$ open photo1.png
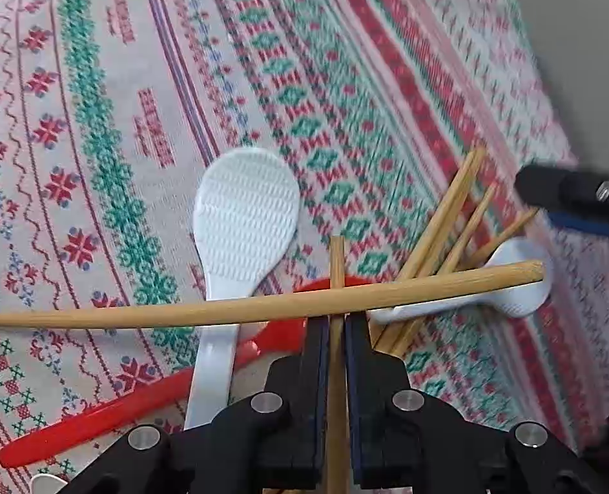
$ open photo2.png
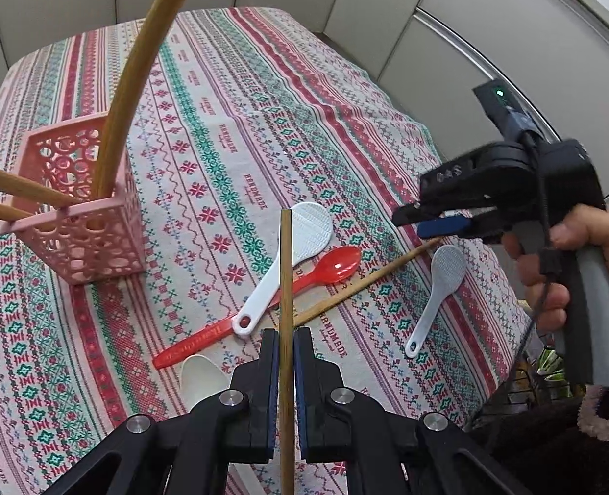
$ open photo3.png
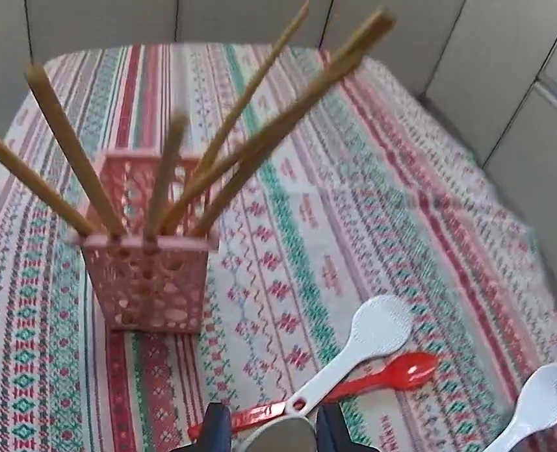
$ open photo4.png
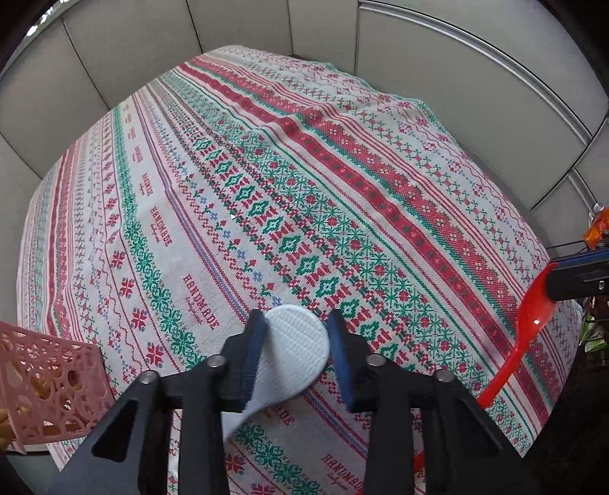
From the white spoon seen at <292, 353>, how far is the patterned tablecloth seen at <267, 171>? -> 13.1 centimeters
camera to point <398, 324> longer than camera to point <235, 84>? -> no
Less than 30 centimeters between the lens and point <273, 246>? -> yes
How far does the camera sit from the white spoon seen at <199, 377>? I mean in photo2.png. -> 18.8 centimeters
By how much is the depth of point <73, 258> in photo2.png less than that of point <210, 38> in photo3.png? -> 86.1 centimeters
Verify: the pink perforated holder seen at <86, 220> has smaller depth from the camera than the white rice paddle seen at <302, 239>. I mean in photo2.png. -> yes
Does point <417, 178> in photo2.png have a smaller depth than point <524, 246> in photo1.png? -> no
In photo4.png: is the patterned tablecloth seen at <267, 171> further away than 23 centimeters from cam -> no
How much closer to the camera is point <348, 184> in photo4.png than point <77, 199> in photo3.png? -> 17.4 centimeters
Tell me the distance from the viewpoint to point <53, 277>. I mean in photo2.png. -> 18.0 centimeters
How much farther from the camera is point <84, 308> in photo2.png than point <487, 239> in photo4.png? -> 3.9 centimeters
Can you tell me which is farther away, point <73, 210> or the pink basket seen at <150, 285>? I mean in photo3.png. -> the pink basket seen at <150, 285>
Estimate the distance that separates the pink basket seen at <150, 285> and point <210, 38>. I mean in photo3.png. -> 97.9 centimeters
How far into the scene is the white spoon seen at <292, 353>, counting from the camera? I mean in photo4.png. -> 11.5 centimeters
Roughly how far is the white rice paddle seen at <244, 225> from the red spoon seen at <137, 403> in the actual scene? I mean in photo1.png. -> 8.9 centimeters
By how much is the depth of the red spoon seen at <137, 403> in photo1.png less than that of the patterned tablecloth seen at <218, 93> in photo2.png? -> 18.9 centimeters
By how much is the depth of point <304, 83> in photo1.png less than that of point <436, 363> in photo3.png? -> 8.6 centimeters
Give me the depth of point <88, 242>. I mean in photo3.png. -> 18.4 centimeters
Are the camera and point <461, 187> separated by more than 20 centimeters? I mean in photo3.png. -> yes
